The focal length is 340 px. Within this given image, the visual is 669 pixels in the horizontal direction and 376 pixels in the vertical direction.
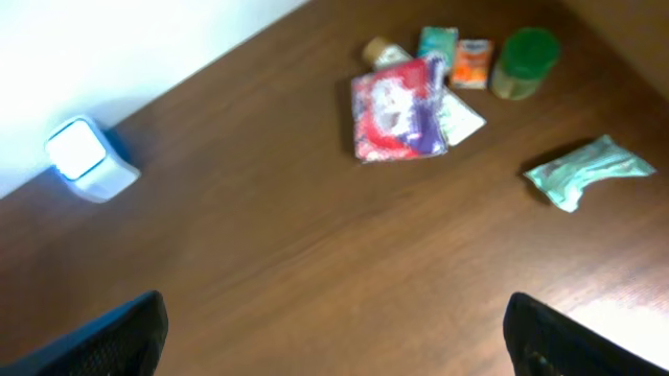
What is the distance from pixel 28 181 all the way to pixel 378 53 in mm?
736

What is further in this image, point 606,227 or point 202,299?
point 202,299

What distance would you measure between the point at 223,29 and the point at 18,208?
54.3cm

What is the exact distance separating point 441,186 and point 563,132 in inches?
7.70

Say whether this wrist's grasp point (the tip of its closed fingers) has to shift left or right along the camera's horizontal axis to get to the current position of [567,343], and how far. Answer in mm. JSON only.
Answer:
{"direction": "right", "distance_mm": 49}

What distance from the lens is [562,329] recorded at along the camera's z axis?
0.235ft

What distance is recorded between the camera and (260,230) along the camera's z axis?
1.822 ft

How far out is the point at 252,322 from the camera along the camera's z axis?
51.9 centimetres

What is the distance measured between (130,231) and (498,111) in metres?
0.657

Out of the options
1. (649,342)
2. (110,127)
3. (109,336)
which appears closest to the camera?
(109,336)

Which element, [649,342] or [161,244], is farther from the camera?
[161,244]

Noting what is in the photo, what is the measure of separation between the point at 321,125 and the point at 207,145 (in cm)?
21.4

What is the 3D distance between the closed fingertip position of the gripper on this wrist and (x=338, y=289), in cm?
42.8

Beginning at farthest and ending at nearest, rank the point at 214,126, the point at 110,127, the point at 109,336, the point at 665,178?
1. the point at 110,127
2. the point at 214,126
3. the point at 665,178
4. the point at 109,336

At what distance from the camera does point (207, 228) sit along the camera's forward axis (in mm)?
575

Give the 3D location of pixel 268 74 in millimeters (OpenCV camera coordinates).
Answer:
(-118, -209, 632)

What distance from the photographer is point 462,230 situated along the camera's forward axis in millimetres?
492

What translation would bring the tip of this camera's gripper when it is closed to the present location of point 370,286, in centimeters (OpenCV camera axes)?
(5.8, 11.2, 40.3)

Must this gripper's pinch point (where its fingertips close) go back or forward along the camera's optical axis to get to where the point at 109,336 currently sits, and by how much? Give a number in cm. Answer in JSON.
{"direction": "back", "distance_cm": 2.3}

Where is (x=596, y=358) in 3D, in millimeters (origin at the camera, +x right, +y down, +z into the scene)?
(49, 32, 62)

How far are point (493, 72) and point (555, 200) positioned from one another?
20.8 centimetres

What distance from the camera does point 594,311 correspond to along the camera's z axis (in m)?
0.435

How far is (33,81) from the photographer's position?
53.0 cm

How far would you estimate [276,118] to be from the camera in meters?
0.604

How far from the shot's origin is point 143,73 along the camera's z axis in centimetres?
61.3

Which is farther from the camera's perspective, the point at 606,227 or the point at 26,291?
the point at 26,291

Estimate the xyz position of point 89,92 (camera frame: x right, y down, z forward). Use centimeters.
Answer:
(-42.6, -16.6, 59.1)
